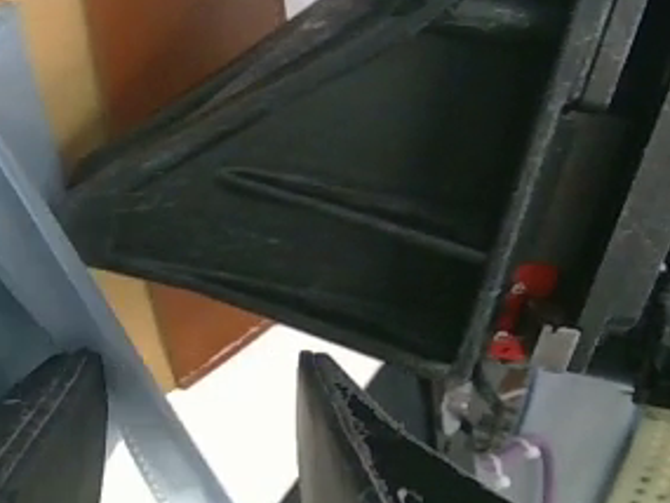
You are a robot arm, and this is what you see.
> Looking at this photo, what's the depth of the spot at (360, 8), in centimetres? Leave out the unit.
15.6
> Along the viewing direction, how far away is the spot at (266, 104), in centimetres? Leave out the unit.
15.9
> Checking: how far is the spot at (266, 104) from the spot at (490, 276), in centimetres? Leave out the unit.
4.8
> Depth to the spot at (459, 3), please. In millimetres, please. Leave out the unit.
145
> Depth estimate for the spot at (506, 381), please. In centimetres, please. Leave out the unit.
47.1
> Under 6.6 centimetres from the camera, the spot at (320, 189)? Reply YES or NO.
NO.
